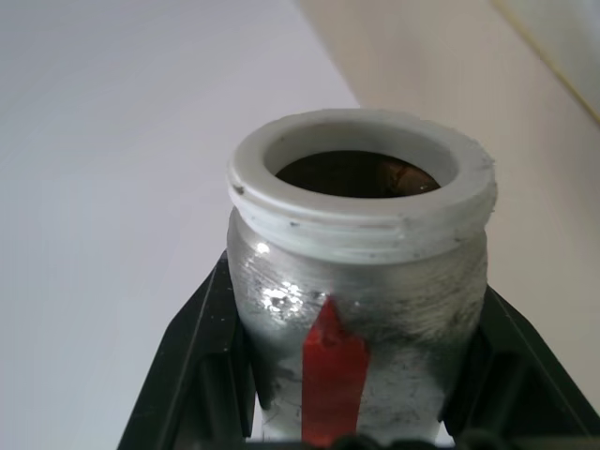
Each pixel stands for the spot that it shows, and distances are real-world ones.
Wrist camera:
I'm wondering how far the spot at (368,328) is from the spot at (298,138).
Approximately 3.4 centimetres.
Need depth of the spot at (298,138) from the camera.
6.5 centimetres from the camera.
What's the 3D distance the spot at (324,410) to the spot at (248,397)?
About 1.6 centimetres.
